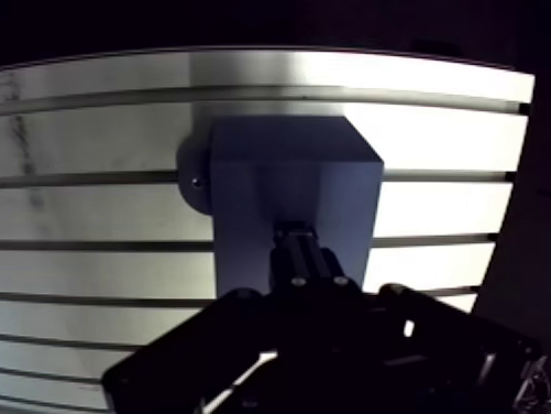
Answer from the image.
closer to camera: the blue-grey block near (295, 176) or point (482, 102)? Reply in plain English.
Should be the blue-grey block near (295, 176).
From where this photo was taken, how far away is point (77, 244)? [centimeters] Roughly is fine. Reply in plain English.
I'd estimate 27 cm.
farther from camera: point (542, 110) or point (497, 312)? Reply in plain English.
That's point (497, 312).
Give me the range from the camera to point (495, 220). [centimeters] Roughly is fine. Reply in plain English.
Roughly 29 cm.
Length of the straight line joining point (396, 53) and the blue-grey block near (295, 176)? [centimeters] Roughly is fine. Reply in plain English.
Around 11 cm, point to point.
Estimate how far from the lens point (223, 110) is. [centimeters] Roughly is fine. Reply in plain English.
Approximately 23 cm.
